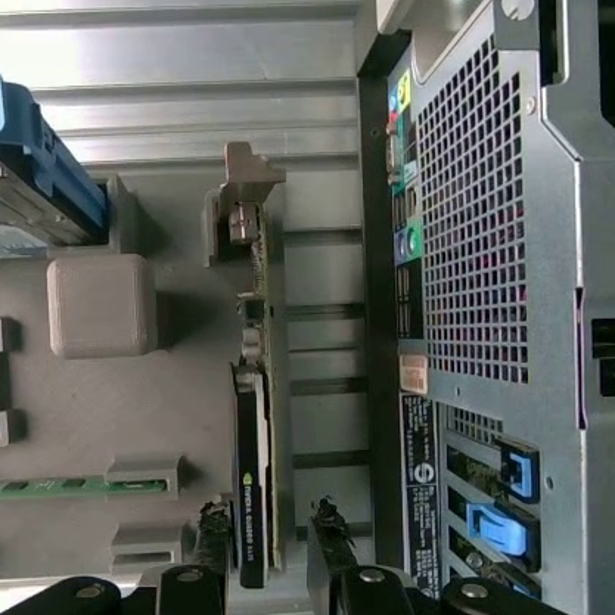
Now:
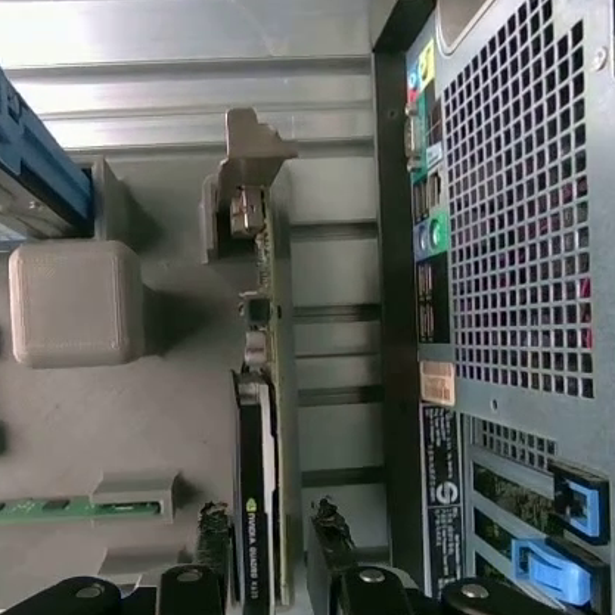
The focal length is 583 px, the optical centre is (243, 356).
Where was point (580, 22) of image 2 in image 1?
[517, 74]
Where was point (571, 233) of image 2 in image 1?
[512, 247]
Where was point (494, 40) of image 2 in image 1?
[456, 78]
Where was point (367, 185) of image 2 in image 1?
[353, 195]
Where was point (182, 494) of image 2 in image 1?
[186, 474]
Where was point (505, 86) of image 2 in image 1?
[465, 118]
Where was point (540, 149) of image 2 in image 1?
[490, 175]
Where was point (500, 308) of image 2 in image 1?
[462, 308]
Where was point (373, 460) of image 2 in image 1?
[359, 444]
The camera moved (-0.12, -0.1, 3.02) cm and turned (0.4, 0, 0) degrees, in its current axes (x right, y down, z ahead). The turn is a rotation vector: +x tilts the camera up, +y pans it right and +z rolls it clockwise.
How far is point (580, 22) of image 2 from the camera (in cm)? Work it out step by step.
Same point in image 1: (517, 74)
Lens distortion: small
Corrected for the turn = (517, 74) rotated by (-0.4, 0, 0) degrees = (516, 79)
Disparity in x = 516 - 580 = -64 px
Pixels from centre = 516 - 243 = 273 px
Depth = (focal length * move right - pixels from centre * move ahead) / disparity = (583 * (-0.12) - 273 * 3.02) / (-64) = (-69.96 - 824.46) / (-64) = -894.42 / (-64) = 14.0 cm
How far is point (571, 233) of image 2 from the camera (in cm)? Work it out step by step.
Same point in image 1: (512, 247)
Lens distortion: small
Corrected for the turn = (512, 247) rotated by (-0.4, 0, 0) degrees = (512, 251)
Disparity in x = 512 - 571 = -59 px
Pixels from centre = 512 - 243 = 269 px
Depth = (focal length * move right - pixels from centre * move ahead) / disparity = (583 * (-0.12) - 269 * 3.02) / (-59) = (-69.96 - 812.38) / (-59) = -882.34 / (-59) = 15.0 cm
